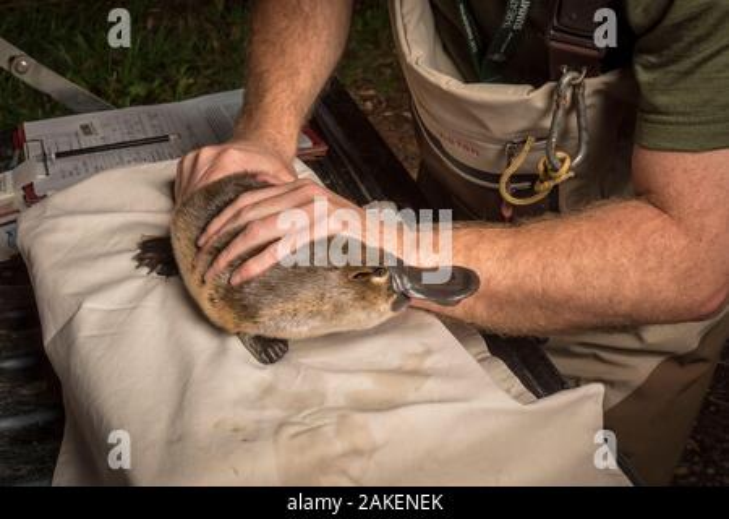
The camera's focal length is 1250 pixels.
Q1. What's the range from the camera to the pen? Round it.
A1. 4 feet.

